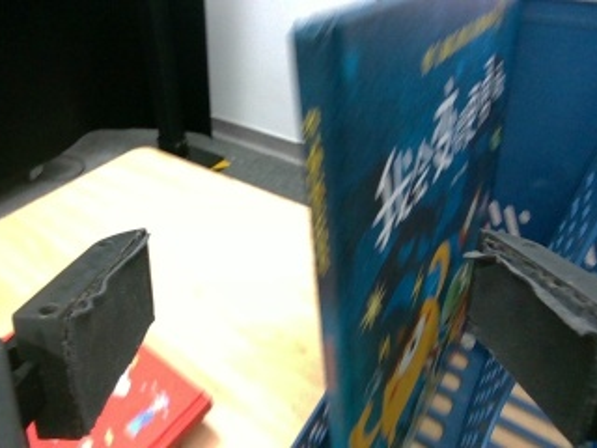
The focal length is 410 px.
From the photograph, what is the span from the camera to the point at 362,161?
0.116 m

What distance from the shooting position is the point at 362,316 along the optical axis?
0.481 ft

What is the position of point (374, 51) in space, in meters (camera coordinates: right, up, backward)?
(0.019, 0.045, -0.106)

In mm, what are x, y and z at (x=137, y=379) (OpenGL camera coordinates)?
(-118, -114, -289)

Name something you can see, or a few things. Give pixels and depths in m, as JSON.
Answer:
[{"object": "blue book", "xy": [403, 215], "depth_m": 0.156}]

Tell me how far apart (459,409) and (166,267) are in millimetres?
306

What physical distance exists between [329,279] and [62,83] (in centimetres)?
167.6

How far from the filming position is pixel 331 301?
0.416ft

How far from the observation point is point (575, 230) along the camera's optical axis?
22.4 cm

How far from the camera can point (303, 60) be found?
9.0cm

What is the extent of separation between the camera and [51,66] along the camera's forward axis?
4.515ft

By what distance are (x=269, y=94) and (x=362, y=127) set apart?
1.674 m

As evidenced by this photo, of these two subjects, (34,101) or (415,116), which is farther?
(34,101)

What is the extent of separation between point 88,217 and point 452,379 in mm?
442

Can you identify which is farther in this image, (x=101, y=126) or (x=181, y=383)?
(x=101, y=126)

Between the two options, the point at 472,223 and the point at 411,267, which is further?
the point at 472,223

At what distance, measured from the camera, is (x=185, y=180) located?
56.8 cm

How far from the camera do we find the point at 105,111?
1.648m
